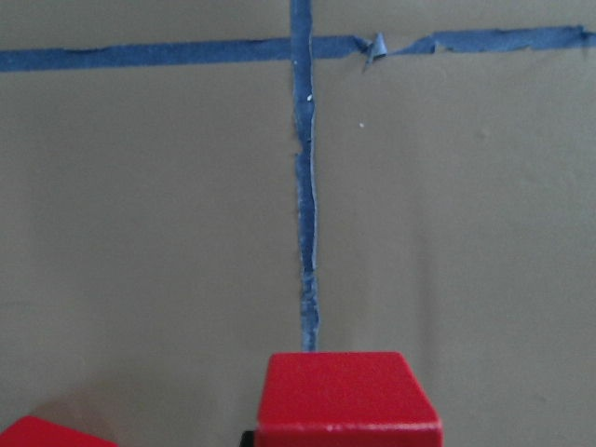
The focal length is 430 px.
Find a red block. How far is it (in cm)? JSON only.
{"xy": [326, 399], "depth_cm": 12.0}
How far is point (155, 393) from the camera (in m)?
0.209
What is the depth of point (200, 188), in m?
0.202
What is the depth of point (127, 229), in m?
0.205
